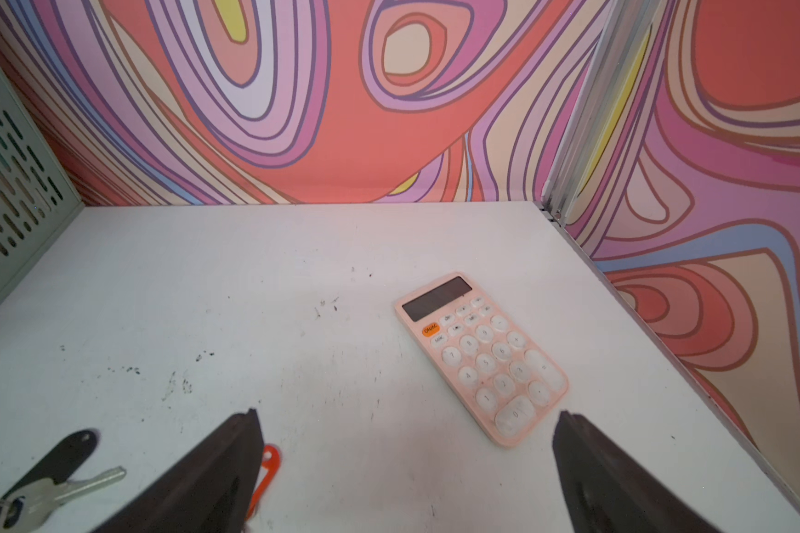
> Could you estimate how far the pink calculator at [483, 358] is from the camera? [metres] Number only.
0.260
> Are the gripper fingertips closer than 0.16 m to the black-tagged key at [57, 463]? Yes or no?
no
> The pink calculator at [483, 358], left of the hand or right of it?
right
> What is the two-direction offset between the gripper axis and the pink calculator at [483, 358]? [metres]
right 0.057, down 0.099
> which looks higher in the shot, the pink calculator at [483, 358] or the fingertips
the pink calculator at [483, 358]
